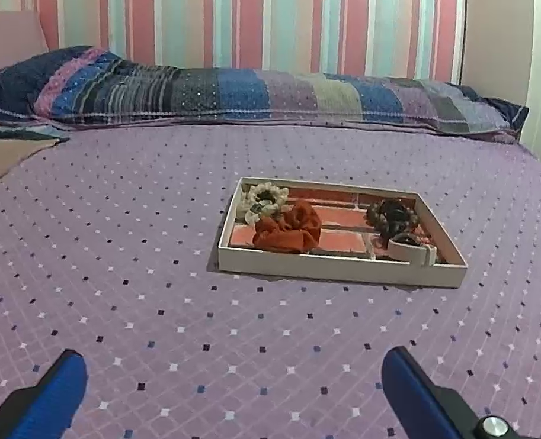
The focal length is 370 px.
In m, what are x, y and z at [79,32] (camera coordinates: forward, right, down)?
(1.544, -0.968, -1.007)

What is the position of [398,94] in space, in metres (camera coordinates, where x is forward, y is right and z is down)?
(1.289, 0.497, -0.480)

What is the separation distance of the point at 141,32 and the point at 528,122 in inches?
74.40

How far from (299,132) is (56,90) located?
3.010 ft

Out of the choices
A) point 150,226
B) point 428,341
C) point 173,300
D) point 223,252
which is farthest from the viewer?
point 150,226

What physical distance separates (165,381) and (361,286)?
26.6cm

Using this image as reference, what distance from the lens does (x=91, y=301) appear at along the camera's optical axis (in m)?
0.37

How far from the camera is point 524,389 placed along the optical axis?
285 mm

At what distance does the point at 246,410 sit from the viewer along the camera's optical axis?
0.27m

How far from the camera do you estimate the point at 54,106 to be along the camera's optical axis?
1.11m

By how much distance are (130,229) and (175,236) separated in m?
0.08

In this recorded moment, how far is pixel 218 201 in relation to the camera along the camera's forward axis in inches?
25.23

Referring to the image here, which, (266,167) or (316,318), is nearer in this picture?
(316,318)

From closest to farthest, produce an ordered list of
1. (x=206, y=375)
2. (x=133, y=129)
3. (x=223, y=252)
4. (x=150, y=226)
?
(x=206, y=375) < (x=223, y=252) < (x=150, y=226) < (x=133, y=129)

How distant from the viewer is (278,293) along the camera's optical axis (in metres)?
0.42

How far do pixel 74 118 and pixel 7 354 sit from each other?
3.474 ft

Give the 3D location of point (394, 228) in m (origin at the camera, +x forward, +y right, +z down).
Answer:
(0.524, 0.185, 0.012)

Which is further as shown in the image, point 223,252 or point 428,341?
point 223,252

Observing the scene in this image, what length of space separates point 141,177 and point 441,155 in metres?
0.86

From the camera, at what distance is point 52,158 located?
82.8 centimetres

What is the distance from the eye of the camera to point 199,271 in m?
0.45

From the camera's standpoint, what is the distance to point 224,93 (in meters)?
1.18

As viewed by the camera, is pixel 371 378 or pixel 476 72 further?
pixel 476 72
